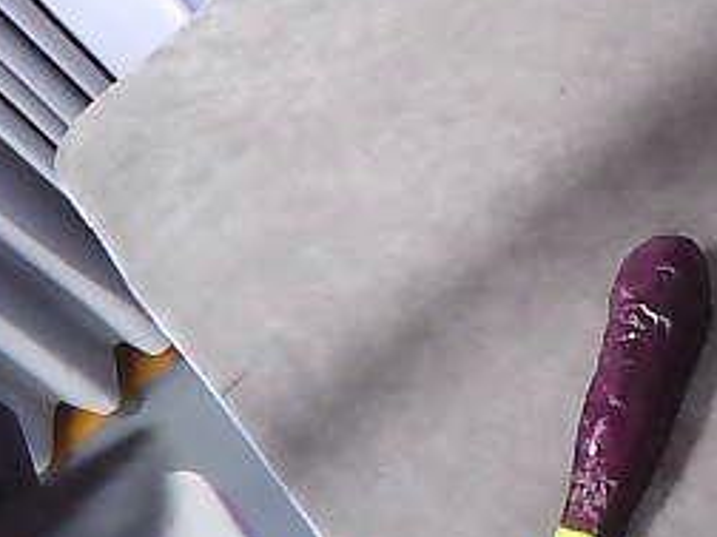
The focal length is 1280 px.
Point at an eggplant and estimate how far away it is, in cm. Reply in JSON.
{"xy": [658, 325], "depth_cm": 55.1}
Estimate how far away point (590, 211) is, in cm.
66.0
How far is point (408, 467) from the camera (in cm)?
61.0
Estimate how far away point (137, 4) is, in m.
1.616
